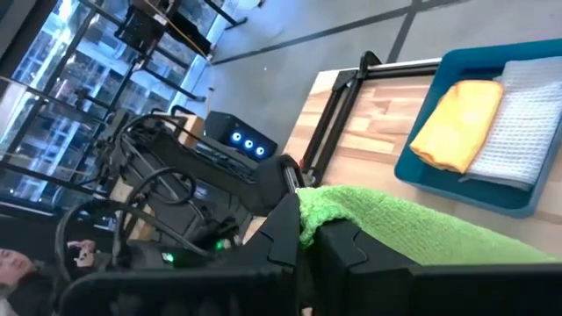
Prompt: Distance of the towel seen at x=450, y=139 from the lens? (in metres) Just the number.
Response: 0.461

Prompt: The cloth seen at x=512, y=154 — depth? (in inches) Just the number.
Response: 15.8

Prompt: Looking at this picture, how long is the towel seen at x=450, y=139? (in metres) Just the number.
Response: 0.157

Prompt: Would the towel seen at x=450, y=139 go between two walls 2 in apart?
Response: no

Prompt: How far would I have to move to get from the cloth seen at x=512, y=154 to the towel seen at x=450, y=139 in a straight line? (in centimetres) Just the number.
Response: 8.5

